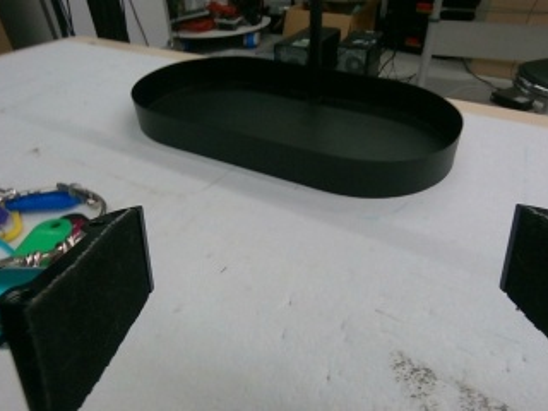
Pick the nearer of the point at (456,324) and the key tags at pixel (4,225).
point at (456,324)
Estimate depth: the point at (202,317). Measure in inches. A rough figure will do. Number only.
7
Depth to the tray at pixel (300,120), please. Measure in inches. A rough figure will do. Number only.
14
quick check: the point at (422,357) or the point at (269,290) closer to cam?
point at (422,357)
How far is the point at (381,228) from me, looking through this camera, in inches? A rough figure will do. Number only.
9
